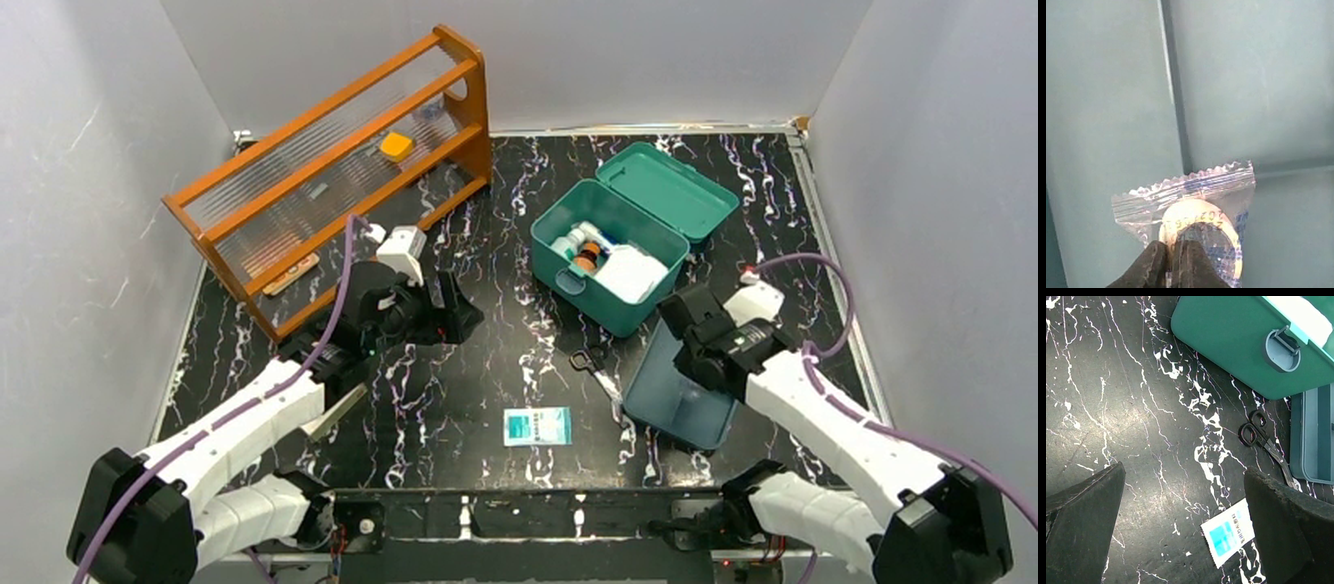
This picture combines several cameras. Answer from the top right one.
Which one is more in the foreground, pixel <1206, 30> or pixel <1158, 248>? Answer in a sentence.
The nearer one is pixel <1158, 248>.
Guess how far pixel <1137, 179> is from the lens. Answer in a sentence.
It's roughly 8.6 in from the lens.
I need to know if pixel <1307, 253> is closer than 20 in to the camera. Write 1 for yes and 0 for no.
1
